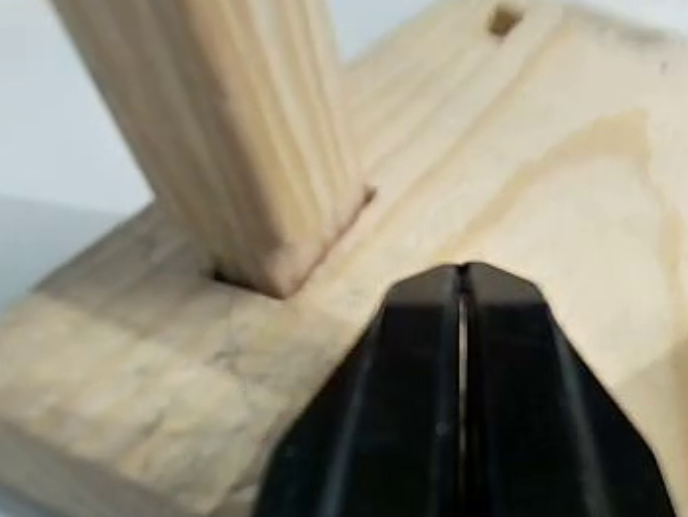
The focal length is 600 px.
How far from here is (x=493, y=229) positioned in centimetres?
12.9

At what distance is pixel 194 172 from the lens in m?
0.100

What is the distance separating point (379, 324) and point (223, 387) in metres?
0.034

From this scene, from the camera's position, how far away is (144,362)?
104 millimetres

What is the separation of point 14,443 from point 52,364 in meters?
0.012

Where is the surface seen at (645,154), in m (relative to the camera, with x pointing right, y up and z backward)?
(0.085, 0.030, -0.159)

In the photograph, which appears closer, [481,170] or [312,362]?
[312,362]

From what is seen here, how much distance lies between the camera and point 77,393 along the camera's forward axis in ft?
0.328

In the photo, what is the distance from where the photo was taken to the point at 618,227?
0.442 ft

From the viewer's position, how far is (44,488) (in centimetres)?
10.0

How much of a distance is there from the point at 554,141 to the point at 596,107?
3.0cm

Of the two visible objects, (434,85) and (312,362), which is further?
(434,85)

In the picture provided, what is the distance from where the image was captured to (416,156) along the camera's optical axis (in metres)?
0.148

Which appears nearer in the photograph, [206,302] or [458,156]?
[206,302]

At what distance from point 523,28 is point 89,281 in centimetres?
16.8

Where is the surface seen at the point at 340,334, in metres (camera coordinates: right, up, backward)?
(0.000, -0.014, -0.108)

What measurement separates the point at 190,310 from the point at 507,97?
0.111m

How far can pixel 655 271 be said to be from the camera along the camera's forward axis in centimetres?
12.5

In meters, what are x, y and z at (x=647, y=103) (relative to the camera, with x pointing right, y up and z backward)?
(0.098, 0.050, -0.182)

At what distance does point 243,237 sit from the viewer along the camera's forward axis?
108mm

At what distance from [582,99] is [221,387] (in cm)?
14.0
